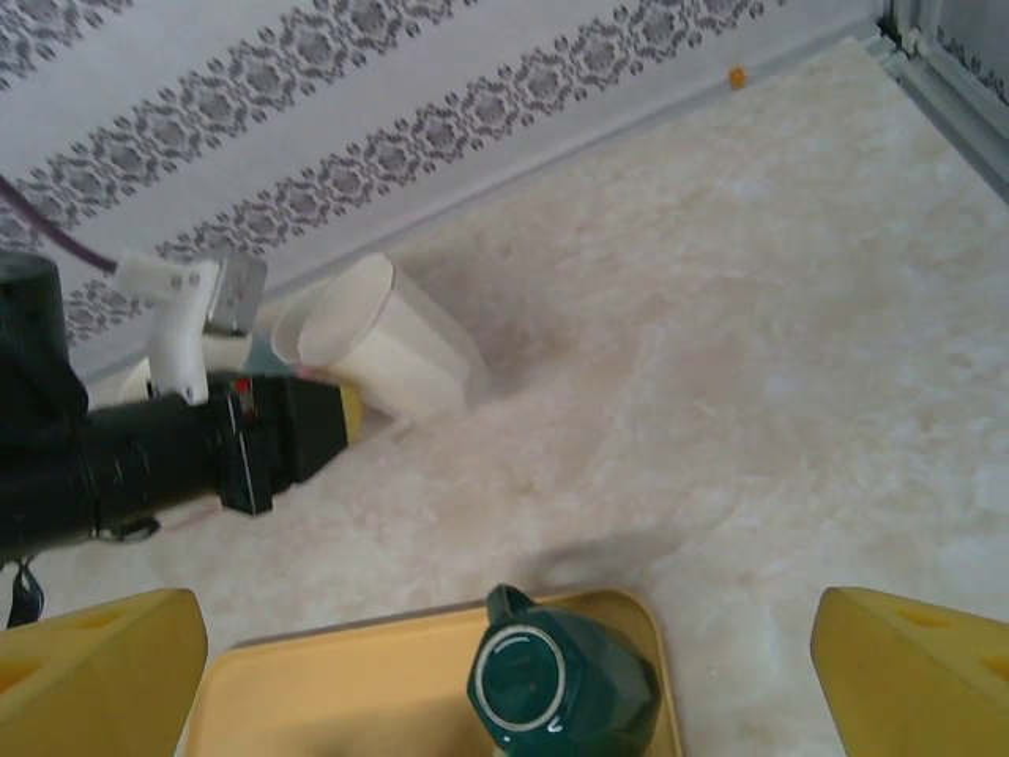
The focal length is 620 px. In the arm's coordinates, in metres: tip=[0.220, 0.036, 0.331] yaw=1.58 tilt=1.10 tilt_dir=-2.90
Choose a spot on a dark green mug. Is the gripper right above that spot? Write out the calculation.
Dark green mug: pixel (552, 686)
Where the gripper would land: (755, 749)
Error right in the picture ≈ -0.073 m
Error up in the picture ≈ 0.022 m
Picture right, in the arm's axes = (cos(yaw), sin(yaw)) = (cos(1.58), sin(1.58)) = (-0.009, 1.000)
Picture up, in the arm's axes = (-sin(yaw), cos(yaw)) = (-1.000, -0.009)
Move = error right × picture right + error up × picture up = -0.073 × (-0.009, 1.000) + 0.022 × (-1.000, -0.009) = (-0.021, -0.073) m
Goal = tip + move = (0.220, 0.036) + (-0.021, -0.073) = (0.199, -0.037) m
Distance to move = √((-0.021)² + (-0.073)²) = 0.076 m
Lined up (within 0.02 m)? 0.076 ≥ 0.02, so no
